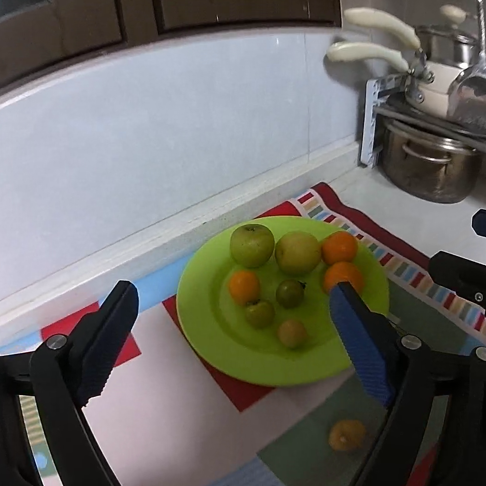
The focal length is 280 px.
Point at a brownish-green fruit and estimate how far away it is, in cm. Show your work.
Location: (253, 242)
Edges: (230, 245), (274, 245)
Apparent span = 274 - 230 = 44 px
Real span ~ 4.8 cm
Distance = focal length * real span / apparent span = 280 * 4.8 / 44 = 30.5 cm
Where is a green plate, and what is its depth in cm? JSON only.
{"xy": [248, 354], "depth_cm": 22.7}
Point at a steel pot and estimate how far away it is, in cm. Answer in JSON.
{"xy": [438, 169], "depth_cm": 34.6}
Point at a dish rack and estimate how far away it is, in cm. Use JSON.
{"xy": [384, 98], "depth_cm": 40.9}
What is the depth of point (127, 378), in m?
0.22
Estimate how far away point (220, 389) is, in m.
0.21
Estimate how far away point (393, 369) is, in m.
0.06
